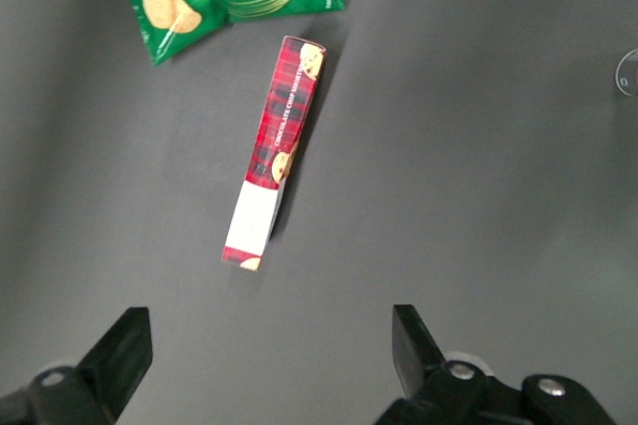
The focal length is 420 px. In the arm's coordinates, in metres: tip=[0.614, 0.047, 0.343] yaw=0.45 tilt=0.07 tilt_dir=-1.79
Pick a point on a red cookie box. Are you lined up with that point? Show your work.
Red cookie box: at (275, 152)
Going straight down, the gripper lands at: (299, 155)
Offset right in the picture ≈ -0.020 m
Offset up in the picture ≈ 0.019 m
Picture right, in the arm's axes = (cos(yaw), sin(yaw)) = (cos(0.45), sin(0.45)) = (0.900, 0.435)
Picture up, in the arm's axes = (-sin(yaw), cos(yaw)) = (-0.435, 0.900)
Move = offset right × picture right + offset up × picture up = -0.020 × (0.900, 0.435) + 0.019 × (-0.435, 0.900) = (-0.026, 0.008) m
Goal = tip + move = (0.614, 0.047) + (-0.026, 0.008) = (0.588, 0.055) m
Distance to move = √((-0.026)² + 0.008²) = 0.027 m
Lined up (within 0.02 m)? 0.027 ≥ 0.02, so no
